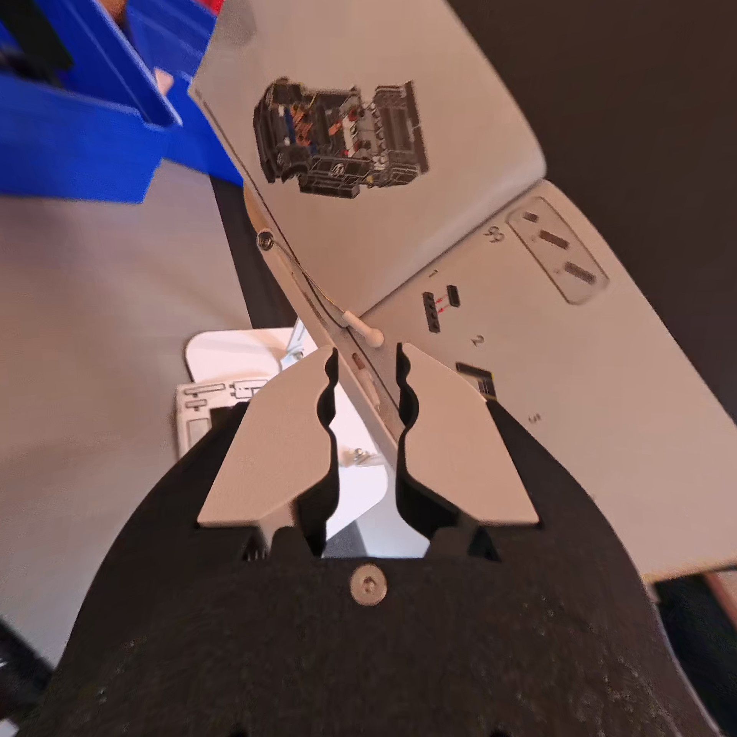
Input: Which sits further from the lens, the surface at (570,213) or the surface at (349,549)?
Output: In terms of distance to the camera, between the surface at (349,549) and the surface at (570,213) the larger belongs to the surface at (349,549).
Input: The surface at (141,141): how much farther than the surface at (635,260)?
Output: Compared with the surface at (635,260), the surface at (141,141) is farther from the lens by 13.3 centimetres.
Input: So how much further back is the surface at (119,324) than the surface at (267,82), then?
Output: Taking the surface at (267,82) as the reference, the surface at (119,324) is farther away by 9.6 centimetres.
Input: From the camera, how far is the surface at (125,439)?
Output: The surface at (125,439) has a depth from the camera of 22.9 centimetres.
